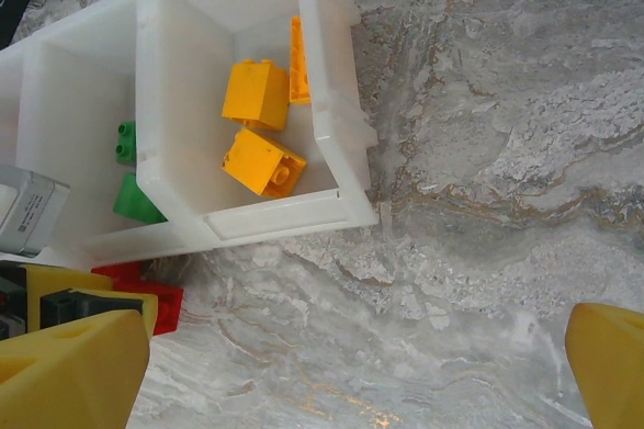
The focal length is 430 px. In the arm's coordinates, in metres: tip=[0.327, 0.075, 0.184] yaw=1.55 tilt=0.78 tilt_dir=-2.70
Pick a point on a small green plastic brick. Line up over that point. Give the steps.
Small green plastic brick: pixel (125, 149)
Where the gripper would land: (476, 290)
Gap right in the picture ≈ -0.254 m
Gap up in the picture ≈ 0.107 m
Picture right, in the arm's axes = (cos(yaw), sin(yaw)) = (cos(1.55), sin(1.55)) = (0.021, 1.000)
Picture up, in the arm's axes = (-sin(yaw), cos(yaw)) = (-1.000, 0.021)
Move = gap right × picture right + gap up × picture up = -0.254 × (0.021, 1.000) + 0.107 × (-1.000, 0.021) = (-0.112, -0.252) m
Target = tip + move = (0.327, 0.075) + (-0.112, -0.252) = (0.215, -0.177) m
Length of the move = √((-0.112)² + (-0.252)²) = 0.276 m
Lined up before the move (within 0.02 m)? 0.276 ≥ 0.02, so no
